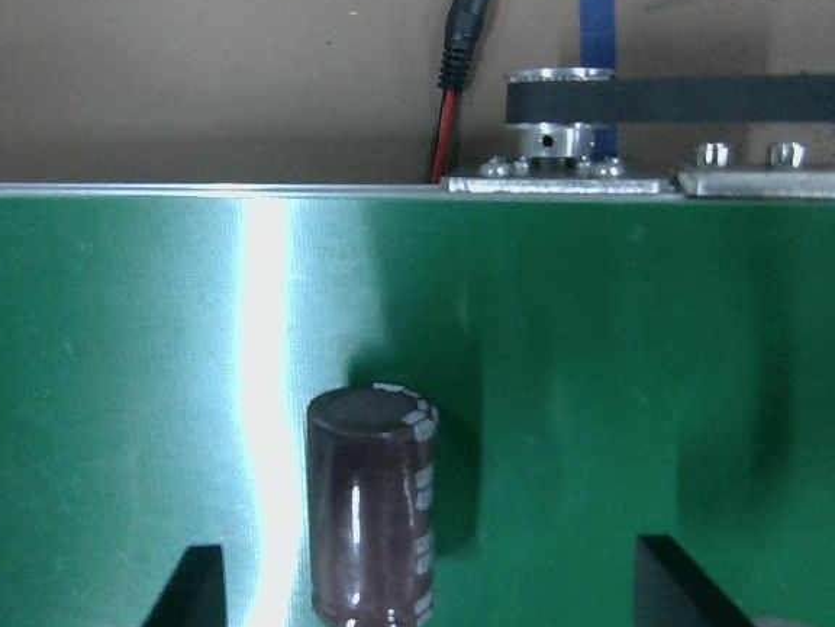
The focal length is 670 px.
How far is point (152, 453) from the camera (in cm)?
18.7
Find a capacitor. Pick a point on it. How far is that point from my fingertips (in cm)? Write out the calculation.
Where the fingertips would meet: at (425, 552), depth: about 16.0 cm
Capacitor: at (368, 434), depth: about 14.0 cm
Forward = object depth - fingertip depth = 14.0 - 16.0 = -2.0 cm
Right of the fingertips: about -1.3 cm
Down from the fingertips: about -3.2 cm
Distance = sqrt(forward^2 + right^2 + down^2) = sqrt((-2.0)^2 + (-1.3)^2 + (-3.2)^2) = 4.0 cm
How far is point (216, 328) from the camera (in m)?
0.173
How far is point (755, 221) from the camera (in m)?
0.136
